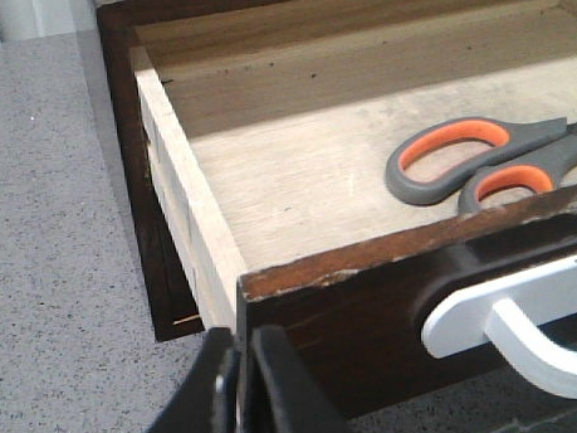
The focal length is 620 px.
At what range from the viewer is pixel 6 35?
72.6cm

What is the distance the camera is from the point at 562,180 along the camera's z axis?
1.000ft

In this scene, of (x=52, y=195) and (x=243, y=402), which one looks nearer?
(x=243, y=402)

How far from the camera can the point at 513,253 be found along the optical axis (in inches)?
7.21

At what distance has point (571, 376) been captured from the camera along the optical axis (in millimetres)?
174

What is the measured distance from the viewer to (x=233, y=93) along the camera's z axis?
359 mm

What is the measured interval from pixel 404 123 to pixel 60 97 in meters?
0.409

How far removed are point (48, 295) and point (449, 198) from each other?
10.52 inches

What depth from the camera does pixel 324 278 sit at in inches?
6.25

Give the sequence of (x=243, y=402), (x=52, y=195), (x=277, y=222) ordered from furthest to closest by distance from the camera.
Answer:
(x=52, y=195) > (x=277, y=222) > (x=243, y=402)

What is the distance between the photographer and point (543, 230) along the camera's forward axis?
182 mm

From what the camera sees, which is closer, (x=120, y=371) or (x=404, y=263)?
(x=404, y=263)

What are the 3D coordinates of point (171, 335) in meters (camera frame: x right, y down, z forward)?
(-0.072, 0.073, 0.378)

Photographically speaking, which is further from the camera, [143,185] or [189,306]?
[189,306]

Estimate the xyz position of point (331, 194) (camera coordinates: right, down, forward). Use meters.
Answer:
(0.021, -0.011, 0.303)

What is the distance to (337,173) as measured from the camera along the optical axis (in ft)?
1.030

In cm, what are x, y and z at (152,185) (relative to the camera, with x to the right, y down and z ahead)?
(-6.8, -1.5, 30.5)

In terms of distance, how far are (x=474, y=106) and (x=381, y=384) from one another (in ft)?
0.681

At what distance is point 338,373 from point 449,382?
0.160ft

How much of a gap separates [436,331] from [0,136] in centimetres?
49.6

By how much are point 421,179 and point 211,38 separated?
15.3 centimetres

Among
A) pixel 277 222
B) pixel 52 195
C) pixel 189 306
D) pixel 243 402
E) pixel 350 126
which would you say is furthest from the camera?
pixel 52 195

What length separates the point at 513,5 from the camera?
435 millimetres
